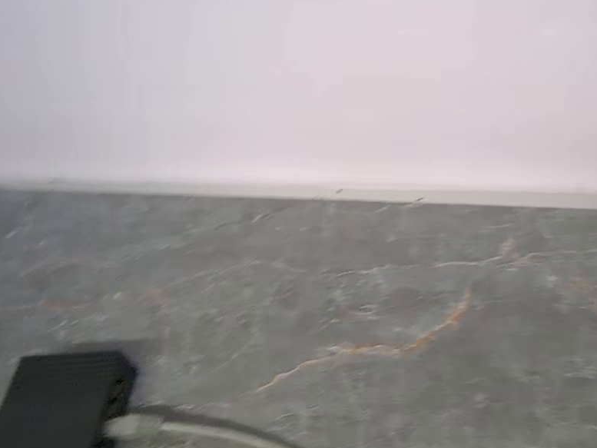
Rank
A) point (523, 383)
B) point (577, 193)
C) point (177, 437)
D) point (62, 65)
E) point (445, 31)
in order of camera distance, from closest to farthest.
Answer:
point (523, 383)
point (177, 437)
point (445, 31)
point (577, 193)
point (62, 65)

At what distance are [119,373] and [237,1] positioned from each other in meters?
0.27

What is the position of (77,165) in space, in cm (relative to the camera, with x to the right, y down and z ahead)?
(-20.1, -4.9, 59.9)

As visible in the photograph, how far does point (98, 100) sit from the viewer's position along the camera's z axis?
540 mm

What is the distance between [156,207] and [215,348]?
166 mm

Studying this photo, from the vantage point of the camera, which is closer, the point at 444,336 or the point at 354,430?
the point at 354,430

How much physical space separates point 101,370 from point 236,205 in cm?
18.2

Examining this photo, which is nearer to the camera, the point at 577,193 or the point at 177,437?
the point at 177,437

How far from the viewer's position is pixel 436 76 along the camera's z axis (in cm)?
43.8

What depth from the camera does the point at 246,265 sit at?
1.542 ft

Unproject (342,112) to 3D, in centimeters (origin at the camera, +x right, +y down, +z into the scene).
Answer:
(4.4, -9.2, 48.4)

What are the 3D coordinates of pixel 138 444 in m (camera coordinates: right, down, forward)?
(-0.102, 0.142, 0.384)

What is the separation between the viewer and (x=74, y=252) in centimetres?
51.7

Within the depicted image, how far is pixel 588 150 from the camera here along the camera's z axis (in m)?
0.44

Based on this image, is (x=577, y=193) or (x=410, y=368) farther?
(x=577, y=193)

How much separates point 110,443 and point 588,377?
13.16 inches

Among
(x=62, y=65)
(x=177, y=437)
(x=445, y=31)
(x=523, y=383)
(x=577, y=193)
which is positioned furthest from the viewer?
(x=62, y=65)

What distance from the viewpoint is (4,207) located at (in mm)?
572

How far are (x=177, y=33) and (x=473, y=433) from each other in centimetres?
37.3

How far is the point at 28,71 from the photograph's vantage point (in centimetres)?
53.8

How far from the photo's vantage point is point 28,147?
598mm

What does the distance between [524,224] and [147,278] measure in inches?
12.86

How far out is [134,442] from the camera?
38.6 cm
